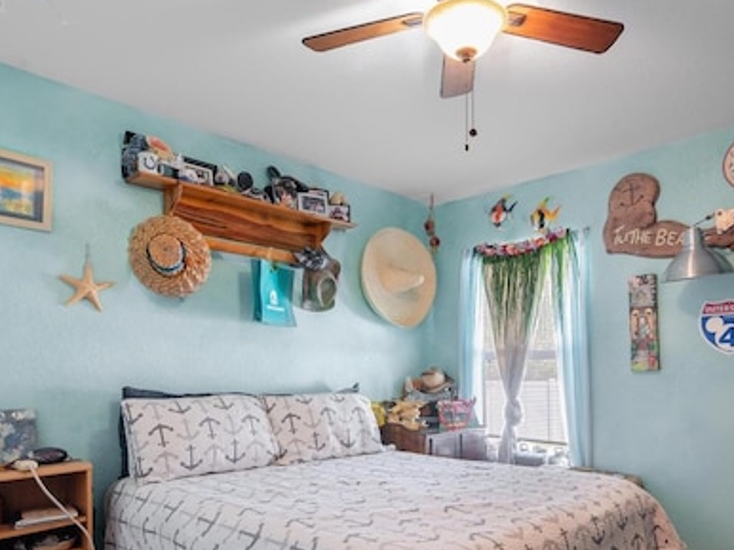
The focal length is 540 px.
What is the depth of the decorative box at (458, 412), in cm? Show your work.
Opposite edges: (437, 414), (475, 414)
Real size ≈ 26.3 cm
Size in pixels = 475 − 437 = 38 px
Distance from the camera = focal length × real size ÷ size in pixels = 540 × 26.3 ÷ 38 = 373.7 cm
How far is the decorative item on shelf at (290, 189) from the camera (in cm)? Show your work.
Opposite edges: (266, 168), (306, 191)
Real size ≈ 28.5 cm
Size in pixels = √((306 − 266)² + (191 − 168)²) = 46 px
Distance from the camera = focal length × real size ÷ size in pixels = 540 × 28.5 ÷ 46 = 334.6 cm
